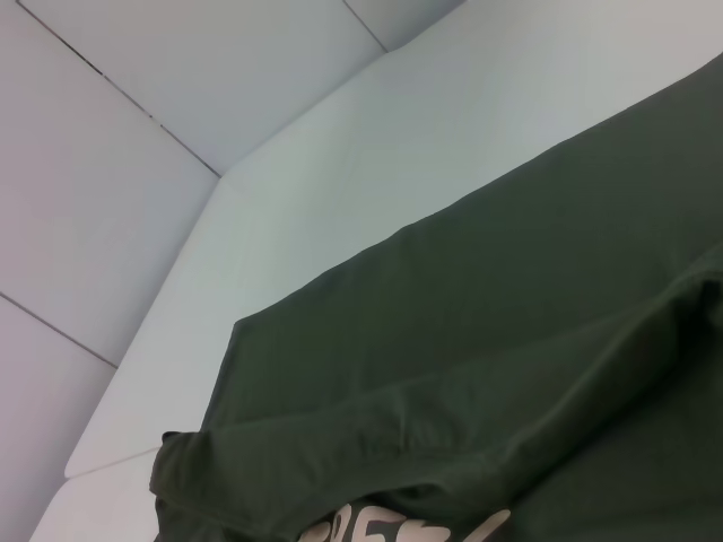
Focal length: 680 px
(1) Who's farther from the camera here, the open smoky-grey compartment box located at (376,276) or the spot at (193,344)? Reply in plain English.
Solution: I can't find the open smoky-grey compartment box in this picture.
(2) I want the one farther from the camera, the shirt located at (508,340) or the spot at (560,45). Reply in plain English.
Solution: Seen from the camera, of the shirt located at (508,340) and the spot at (560,45) the further one is the spot at (560,45).
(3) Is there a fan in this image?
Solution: no
